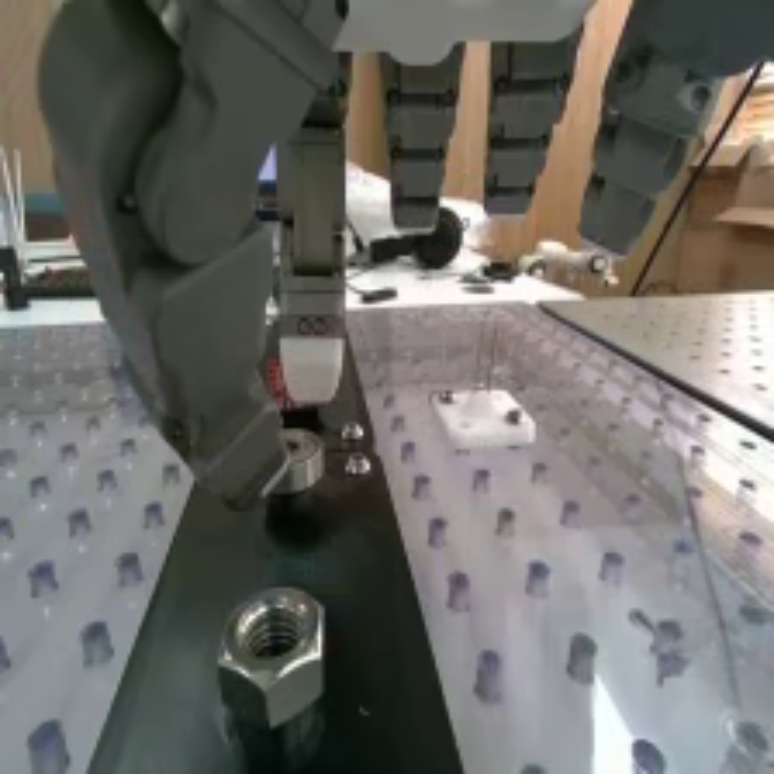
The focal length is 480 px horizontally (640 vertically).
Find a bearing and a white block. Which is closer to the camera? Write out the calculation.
Bearing: pixel (302, 461), depth ≈ 14.4 cm
White block: pixel (485, 419), depth ≈ 21.2 cm
Compare the depths: 14.4 < 21.2
Closer: bearing
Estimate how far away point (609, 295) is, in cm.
289.6
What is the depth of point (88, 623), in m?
0.12
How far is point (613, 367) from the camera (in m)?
0.29
